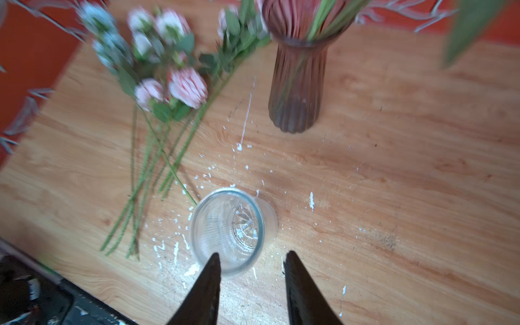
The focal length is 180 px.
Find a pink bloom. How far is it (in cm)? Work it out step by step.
Position in the image: (188, 89)
Edges: (176, 98), (200, 76)
Apparent span = √((200 − 176)² + (98 − 76)²) = 33 px
Real span ≈ 6.4 cm
Distance = focal length × real span / apparent span = 180 × 6.4 / 33 = 34.9 cm
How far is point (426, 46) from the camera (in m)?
0.398
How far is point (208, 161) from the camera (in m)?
0.390
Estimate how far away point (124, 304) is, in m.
0.334
